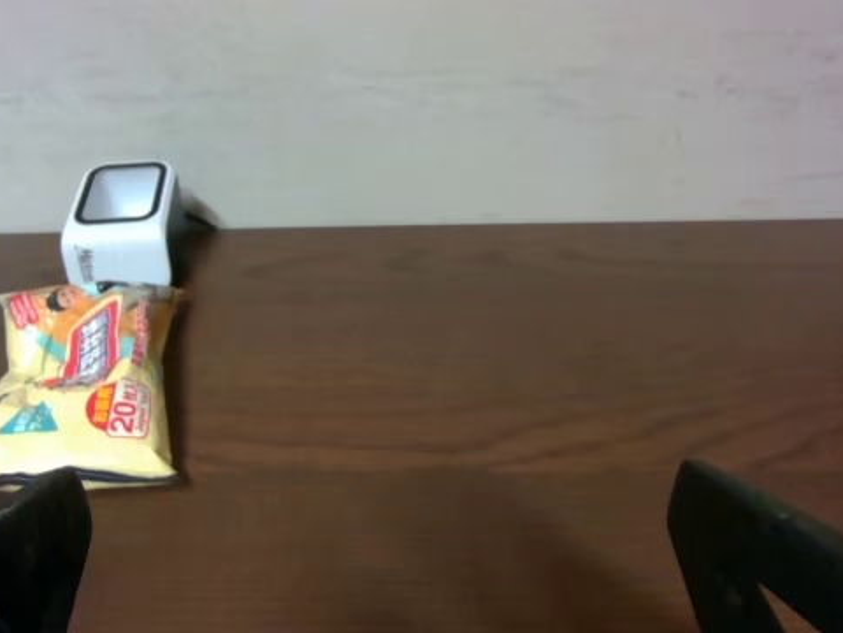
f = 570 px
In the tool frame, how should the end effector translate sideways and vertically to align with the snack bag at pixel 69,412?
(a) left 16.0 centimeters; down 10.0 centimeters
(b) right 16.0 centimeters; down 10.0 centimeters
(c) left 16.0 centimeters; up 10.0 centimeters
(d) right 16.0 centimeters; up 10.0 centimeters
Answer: (a) left 16.0 centimeters; down 10.0 centimeters
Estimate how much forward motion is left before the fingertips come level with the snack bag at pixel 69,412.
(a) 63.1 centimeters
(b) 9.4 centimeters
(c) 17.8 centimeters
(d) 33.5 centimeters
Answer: (c) 17.8 centimeters
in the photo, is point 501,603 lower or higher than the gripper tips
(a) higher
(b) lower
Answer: (b) lower
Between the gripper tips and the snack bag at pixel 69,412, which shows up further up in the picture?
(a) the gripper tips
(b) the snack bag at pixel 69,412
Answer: (b) the snack bag at pixel 69,412
